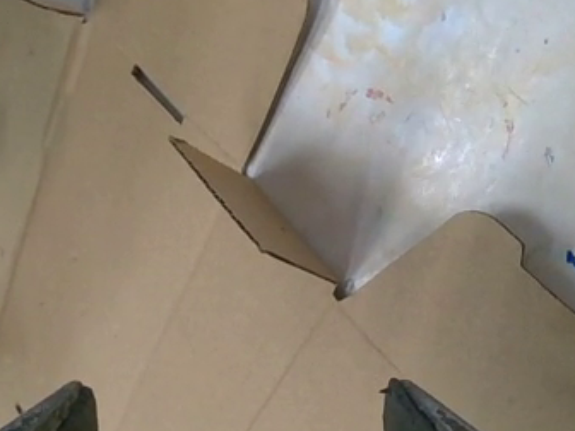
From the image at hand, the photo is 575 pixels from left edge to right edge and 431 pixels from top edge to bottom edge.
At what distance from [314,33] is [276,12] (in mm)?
14

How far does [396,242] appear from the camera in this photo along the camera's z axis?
18.5cm

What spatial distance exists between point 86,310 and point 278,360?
106 mm

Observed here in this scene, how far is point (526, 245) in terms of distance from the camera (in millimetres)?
162

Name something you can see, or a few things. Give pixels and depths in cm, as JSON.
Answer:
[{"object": "paper box", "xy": [218, 305], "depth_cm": 23.2}]

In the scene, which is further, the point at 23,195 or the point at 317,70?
the point at 23,195

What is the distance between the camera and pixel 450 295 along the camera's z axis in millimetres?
175

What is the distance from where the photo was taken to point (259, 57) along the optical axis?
213mm

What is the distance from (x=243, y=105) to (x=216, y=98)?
1.3cm

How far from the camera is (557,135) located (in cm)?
15.7

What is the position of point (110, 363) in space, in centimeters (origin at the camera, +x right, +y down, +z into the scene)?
(-6.8, 5.7, 27.8)

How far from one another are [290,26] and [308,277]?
2.68 inches

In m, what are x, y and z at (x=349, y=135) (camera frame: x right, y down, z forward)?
(0.016, -0.020, 0.194)

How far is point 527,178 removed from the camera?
0.161m

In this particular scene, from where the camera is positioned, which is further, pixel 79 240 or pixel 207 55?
pixel 79 240

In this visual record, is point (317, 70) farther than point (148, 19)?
No

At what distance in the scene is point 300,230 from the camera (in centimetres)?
20.7

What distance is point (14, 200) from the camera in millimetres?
305
